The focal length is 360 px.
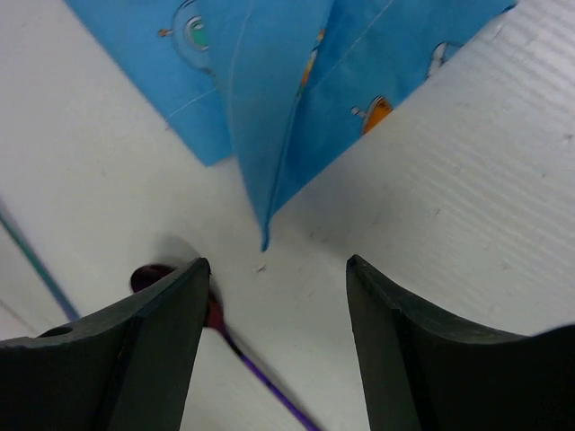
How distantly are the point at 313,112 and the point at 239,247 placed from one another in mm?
79

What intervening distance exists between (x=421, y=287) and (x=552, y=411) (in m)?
0.122

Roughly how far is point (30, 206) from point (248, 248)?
170mm

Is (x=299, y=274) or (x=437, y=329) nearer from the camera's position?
(x=437, y=329)

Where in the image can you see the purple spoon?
(154, 274)

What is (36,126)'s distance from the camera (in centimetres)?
21.7

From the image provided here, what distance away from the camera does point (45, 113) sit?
211 mm

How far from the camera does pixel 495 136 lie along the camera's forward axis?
128 mm

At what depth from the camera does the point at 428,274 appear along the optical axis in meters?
0.152

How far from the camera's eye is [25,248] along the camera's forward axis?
25.8 centimetres

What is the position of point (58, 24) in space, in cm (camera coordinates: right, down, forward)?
(-12.4, -10.4, 18.8)

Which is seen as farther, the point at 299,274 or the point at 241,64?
the point at 299,274

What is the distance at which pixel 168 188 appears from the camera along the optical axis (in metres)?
0.192

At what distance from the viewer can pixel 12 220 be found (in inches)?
10.02

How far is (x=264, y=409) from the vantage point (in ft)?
0.698

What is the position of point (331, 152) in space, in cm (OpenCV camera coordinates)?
(1.8, -2.8, 15.2)

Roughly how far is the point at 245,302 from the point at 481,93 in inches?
5.77

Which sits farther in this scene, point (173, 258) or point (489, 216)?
point (173, 258)
